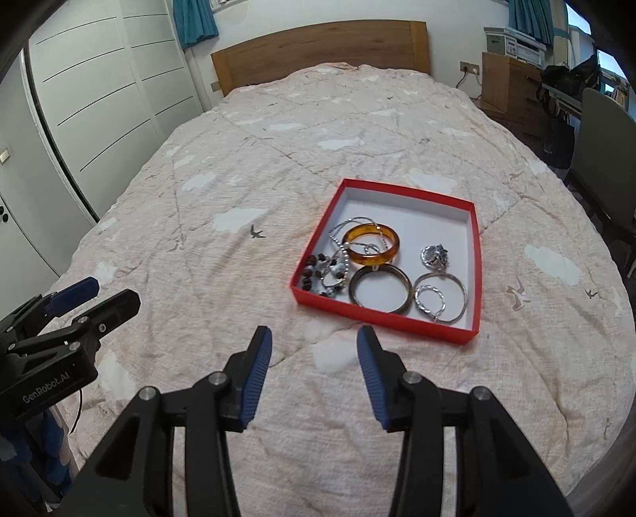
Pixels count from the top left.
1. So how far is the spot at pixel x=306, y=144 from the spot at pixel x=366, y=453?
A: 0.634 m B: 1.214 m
A
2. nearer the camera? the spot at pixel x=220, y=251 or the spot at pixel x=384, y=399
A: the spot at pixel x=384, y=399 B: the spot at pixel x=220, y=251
A
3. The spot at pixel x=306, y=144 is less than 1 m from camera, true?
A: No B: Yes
B
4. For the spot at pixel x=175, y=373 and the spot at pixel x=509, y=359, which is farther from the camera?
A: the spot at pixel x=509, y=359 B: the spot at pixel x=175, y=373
B
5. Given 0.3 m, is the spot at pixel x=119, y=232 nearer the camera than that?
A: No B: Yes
A
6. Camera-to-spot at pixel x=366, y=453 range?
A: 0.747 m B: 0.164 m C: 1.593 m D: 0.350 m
B
